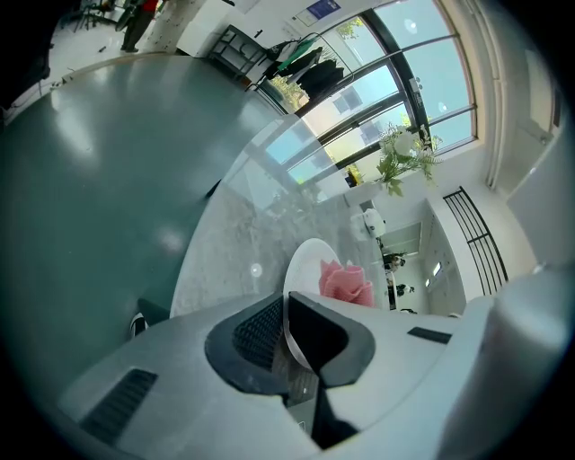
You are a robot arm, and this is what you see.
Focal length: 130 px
Is the plate @ [305, 265] further away from the camera than the spot at [240, 167]? True or false?
True.
Check which of the spot at [271, 225] and the spot at [370, 160] is farther from the camera.
The spot at [370, 160].
What distance is the spot at [376, 128] from the camera at, in cm? Round it.
228 cm.
At what distance from the camera does the spot at [218, 214] appear, in cm? Round it.
9 cm.
How far is the spot at [405, 177] from where the picture was taken, in cm? Round it.
261 cm.
Any idea how far the spot at [376, 128] is from the plate @ [305, 265], in cm? Round it.
368 cm.
How far is the spot at [407, 254] from me, looking through this camera, in cm? Round it.
458 cm.
